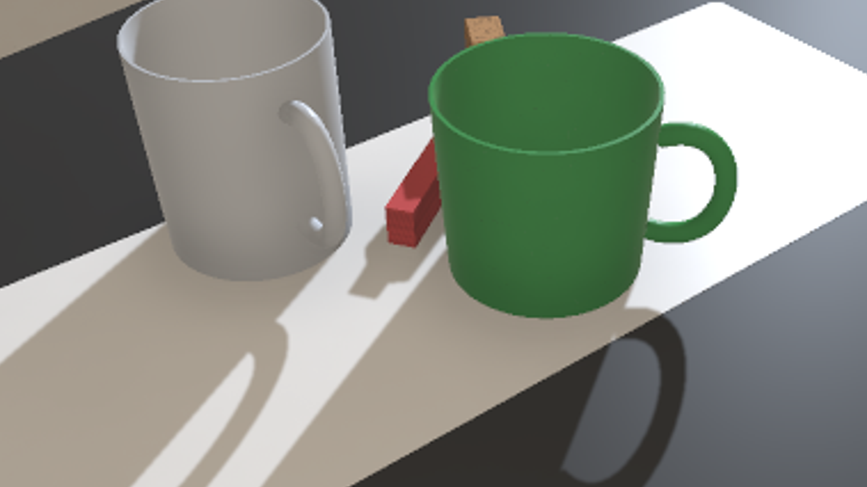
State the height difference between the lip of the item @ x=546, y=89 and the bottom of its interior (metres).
0.080 m.
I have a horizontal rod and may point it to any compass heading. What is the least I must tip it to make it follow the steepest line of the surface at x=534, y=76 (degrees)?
87 deg.
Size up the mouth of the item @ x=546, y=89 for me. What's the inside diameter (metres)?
0.096 m.
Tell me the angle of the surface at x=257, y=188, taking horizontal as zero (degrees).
89 deg.
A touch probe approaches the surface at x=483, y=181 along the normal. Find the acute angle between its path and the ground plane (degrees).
3 deg.
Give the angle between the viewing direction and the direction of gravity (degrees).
53 deg.
